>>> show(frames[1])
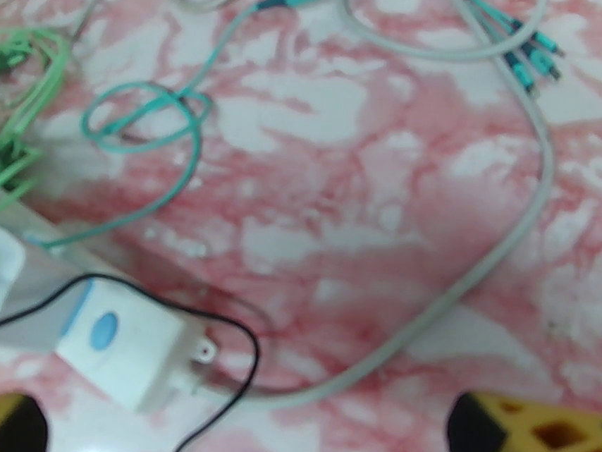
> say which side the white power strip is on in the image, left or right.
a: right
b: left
b
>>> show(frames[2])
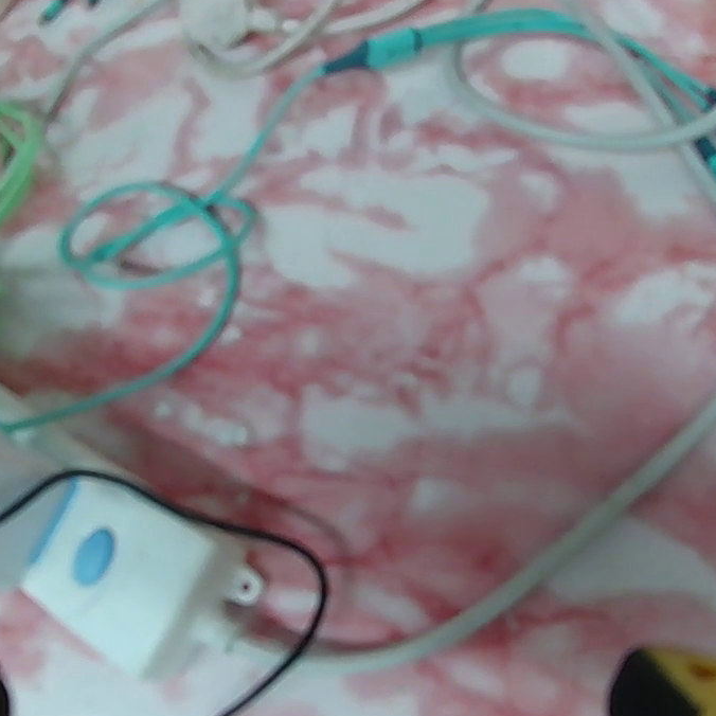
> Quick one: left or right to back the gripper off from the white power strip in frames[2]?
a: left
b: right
b
